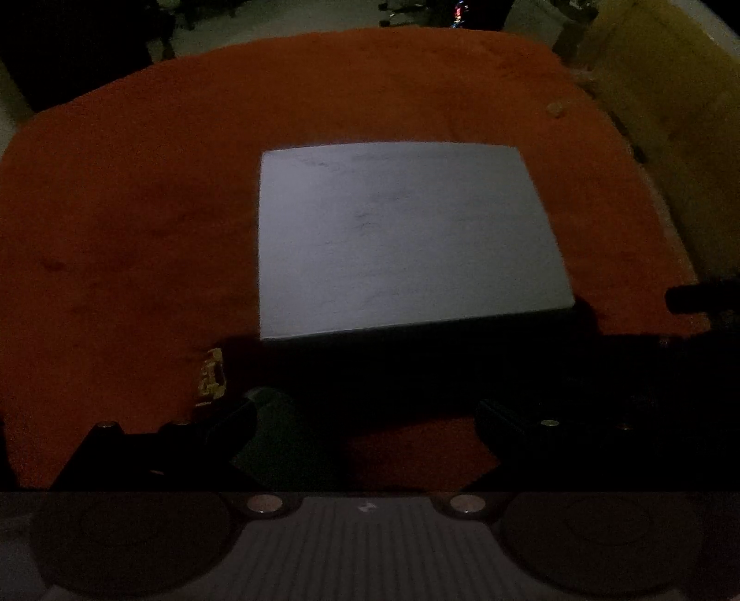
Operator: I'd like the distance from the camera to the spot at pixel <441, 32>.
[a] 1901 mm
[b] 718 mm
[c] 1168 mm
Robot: [b]
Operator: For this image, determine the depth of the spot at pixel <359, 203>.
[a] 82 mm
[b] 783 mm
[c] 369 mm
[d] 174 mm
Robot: [c]
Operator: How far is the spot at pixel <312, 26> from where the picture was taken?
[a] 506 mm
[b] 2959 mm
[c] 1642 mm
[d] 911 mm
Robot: [c]
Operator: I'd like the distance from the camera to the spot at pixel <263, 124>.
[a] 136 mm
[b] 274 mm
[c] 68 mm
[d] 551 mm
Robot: [d]
